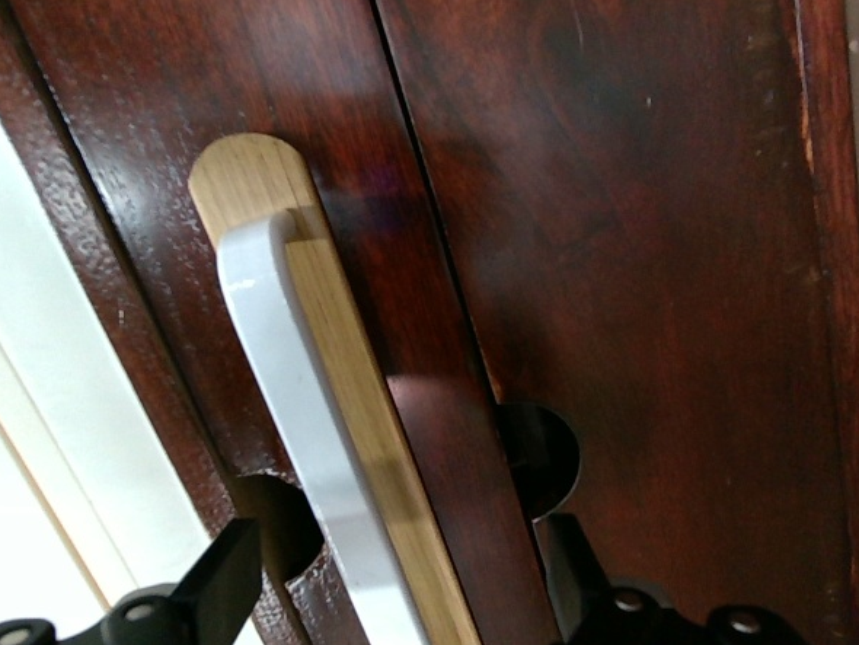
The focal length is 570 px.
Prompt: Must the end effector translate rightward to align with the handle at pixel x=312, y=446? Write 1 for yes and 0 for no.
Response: 0

